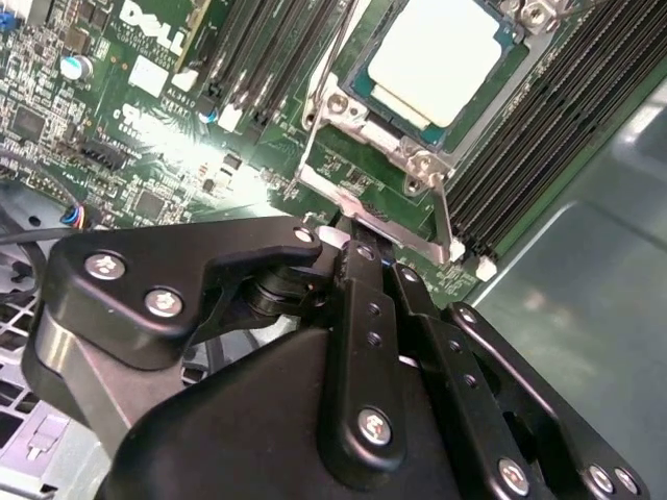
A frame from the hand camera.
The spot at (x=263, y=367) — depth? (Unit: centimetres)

7.5 centimeters

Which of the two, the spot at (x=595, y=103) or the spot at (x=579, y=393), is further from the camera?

The spot at (x=595, y=103)

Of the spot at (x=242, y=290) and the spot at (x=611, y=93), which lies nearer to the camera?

The spot at (x=242, y=290)

